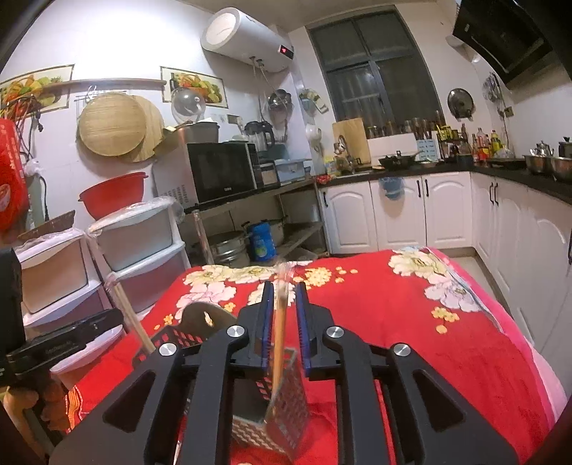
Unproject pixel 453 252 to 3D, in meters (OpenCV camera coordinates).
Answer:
(1.343, 0.139, 1.352)

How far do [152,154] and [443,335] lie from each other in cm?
128.8

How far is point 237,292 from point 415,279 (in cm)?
40.1

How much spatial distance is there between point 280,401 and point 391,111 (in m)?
2.405

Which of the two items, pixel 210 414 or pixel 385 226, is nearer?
pixel 210 414

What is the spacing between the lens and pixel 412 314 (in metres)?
0.301

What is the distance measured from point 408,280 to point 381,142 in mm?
1892

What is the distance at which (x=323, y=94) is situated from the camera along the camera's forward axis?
1.935m

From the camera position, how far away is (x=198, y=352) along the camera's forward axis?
7.1 centimetres

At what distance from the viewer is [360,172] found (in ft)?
5.624

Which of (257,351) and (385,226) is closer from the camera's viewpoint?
(257,351)

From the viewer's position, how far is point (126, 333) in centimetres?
55.2

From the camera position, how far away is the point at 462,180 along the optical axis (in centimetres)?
115.6

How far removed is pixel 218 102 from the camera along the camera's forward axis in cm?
136.2

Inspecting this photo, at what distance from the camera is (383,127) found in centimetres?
184.0

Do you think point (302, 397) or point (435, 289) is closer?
point (302, 397)

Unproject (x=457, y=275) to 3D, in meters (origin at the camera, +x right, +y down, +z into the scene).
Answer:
(0.370, 0.087, 0.356)

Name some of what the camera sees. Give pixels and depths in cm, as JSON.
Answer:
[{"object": "holder", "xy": [272, 411], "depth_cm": 11.4}, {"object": "microwave", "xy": [222, 172], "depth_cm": 92.9}]
